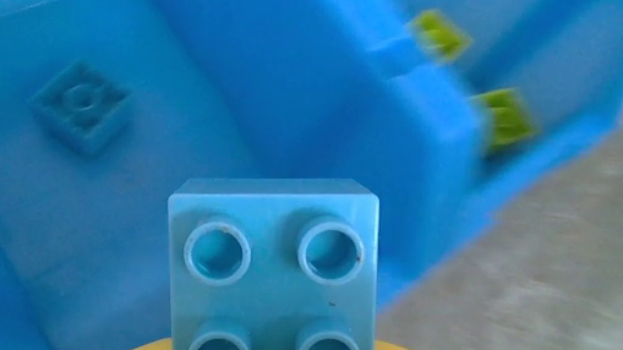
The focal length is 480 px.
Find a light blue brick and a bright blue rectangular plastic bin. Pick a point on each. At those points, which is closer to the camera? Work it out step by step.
Light blue brick: at (276, 255), depth: about 7.2 cm
Bright blue rectangular plastic bin: at (249, 16), depth: about 20.2 cm
Comparison: 7.2 < 20.2
Answer: light blue brick
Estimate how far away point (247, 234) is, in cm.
7.2
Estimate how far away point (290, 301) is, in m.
0.072
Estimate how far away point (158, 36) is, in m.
0.268
